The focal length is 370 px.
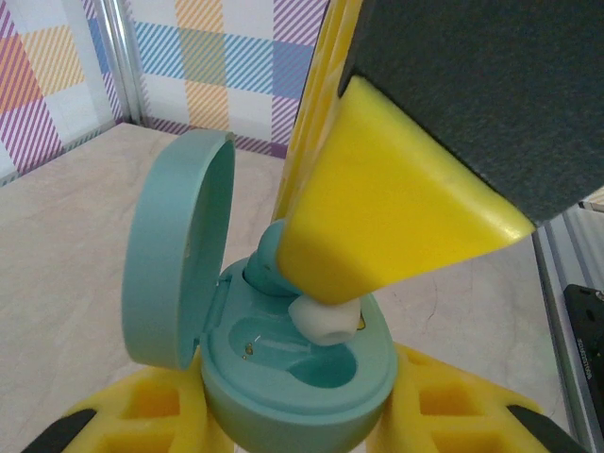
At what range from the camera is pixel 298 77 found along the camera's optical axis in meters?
0.610

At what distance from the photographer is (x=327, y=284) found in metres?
0.066

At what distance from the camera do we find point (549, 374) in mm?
334

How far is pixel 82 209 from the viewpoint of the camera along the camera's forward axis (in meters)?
0.486

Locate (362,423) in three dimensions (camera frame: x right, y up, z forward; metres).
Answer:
(0.011, -0.032, 0.060)

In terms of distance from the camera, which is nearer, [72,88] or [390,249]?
[390,249]

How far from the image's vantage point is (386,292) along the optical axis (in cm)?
40.1

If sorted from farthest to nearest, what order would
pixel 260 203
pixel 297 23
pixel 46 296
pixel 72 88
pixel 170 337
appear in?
1. pixel 72 88
2. pixel 297 23
3. pixel 260 203
4. pixel 46 296
5. pixel 170 337

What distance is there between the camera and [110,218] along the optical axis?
473 mm

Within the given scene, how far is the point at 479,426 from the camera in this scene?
0.182 ft

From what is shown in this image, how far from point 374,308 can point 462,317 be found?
0.341m

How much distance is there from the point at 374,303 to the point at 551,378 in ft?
1.132

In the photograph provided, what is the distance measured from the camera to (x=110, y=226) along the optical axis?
46.1 cm

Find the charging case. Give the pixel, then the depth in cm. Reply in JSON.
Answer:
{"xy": [293, 388], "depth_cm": 5.9}

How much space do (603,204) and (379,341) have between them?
66.2 cm

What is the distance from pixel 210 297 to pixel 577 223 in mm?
605

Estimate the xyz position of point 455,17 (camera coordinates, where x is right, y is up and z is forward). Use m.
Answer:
(0.018, 0.024, 0.041)

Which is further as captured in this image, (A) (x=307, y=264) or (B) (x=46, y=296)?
(B) (x=46, y=296)
